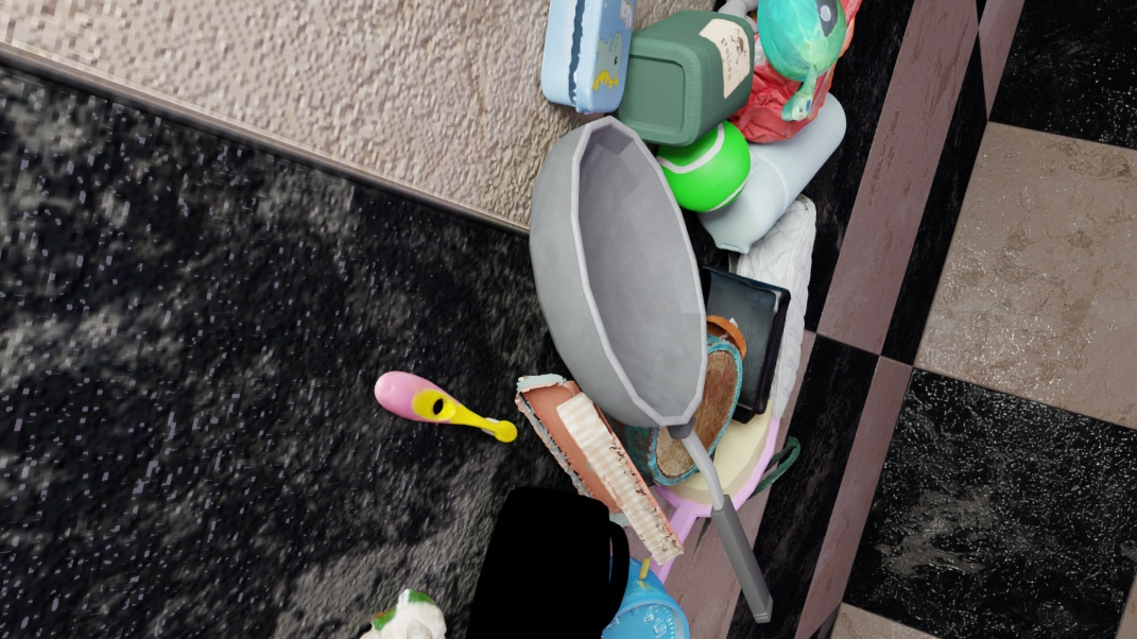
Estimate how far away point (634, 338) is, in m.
0.579
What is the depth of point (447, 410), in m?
0.501
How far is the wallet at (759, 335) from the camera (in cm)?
80.9
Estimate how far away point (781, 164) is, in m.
0.784
